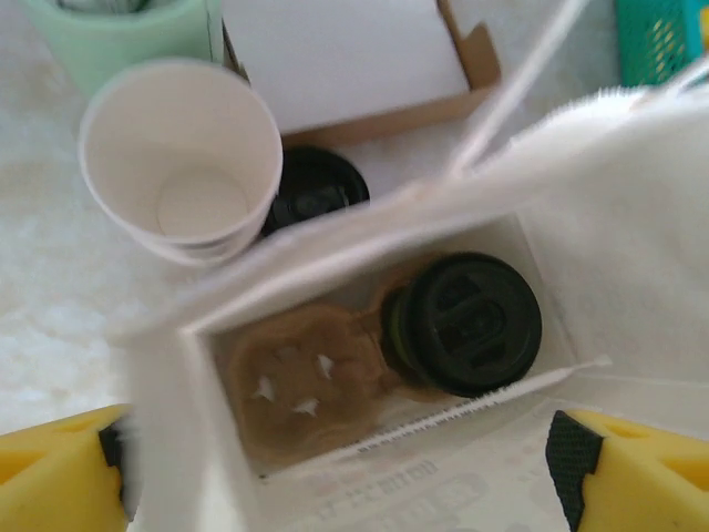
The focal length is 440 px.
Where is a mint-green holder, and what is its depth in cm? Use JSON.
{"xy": [122, 39], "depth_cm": 20.9}
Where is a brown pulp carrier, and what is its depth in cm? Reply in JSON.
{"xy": [294, 382], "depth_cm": 31.1}
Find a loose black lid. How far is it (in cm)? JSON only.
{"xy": [321, 183], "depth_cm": 35.2}
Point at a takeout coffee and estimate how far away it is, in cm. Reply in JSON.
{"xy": [471, 324], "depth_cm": 26.8}
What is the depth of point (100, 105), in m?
0.192
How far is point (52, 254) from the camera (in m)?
0.320
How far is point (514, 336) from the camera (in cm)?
26.7
